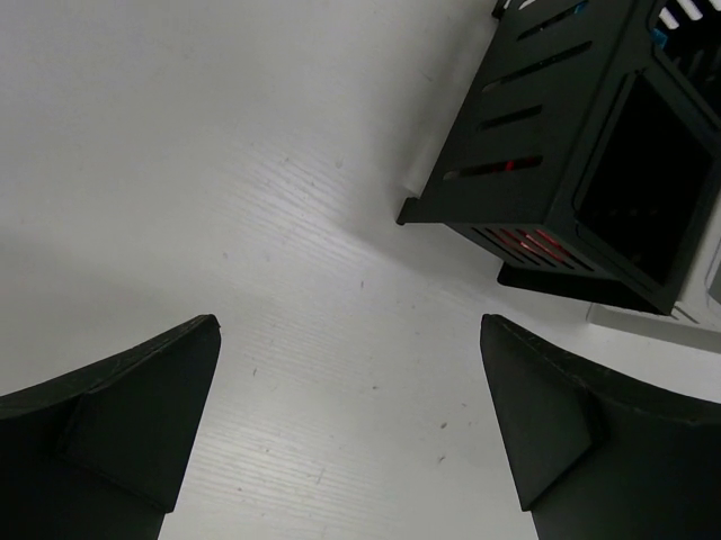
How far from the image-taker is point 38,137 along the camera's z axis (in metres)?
0.217

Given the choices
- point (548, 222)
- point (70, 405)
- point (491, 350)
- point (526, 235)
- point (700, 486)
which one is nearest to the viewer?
point (700, 486)

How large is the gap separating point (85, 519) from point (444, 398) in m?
0.283

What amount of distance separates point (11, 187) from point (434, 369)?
277 mm

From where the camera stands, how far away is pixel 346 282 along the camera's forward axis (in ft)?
0.959

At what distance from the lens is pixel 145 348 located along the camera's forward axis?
0.111 meters

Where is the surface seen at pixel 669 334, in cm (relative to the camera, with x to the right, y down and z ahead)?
(22.8, 4.4, 32.5)

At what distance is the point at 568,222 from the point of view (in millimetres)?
190

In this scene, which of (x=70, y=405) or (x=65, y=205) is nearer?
(x=70, y=405)

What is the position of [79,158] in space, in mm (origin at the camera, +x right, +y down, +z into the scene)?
(-146, -61, 224)

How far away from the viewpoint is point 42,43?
0.214 metres

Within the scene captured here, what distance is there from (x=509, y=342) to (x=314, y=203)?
0.601 ft

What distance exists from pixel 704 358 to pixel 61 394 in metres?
0.582

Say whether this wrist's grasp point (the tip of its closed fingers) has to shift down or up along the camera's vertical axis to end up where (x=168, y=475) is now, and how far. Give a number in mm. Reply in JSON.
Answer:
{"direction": "down", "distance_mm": 35}

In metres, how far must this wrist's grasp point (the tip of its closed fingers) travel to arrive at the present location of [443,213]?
0.129

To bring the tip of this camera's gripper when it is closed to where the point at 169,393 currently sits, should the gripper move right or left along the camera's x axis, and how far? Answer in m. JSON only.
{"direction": "left", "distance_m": 0.045}

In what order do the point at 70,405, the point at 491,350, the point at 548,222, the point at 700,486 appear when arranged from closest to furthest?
the point at 700,486 → the point at 70,405 → the point at 491,350 → the point at 548,222

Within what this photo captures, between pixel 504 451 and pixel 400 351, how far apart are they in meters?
0.140

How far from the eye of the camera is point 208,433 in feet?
0.874

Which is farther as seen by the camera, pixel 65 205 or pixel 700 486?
pixel 65 205

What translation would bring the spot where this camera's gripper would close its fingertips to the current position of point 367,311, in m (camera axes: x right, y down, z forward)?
(0.009, 0.008, 0.152)

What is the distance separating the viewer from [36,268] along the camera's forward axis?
0.729ft

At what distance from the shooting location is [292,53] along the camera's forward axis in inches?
10.33

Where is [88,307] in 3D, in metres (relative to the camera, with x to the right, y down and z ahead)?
(-0.147, 0.017, 0.233)

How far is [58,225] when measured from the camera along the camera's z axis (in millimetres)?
224

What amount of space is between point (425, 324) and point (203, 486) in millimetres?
179

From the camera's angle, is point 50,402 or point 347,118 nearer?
point 50,402
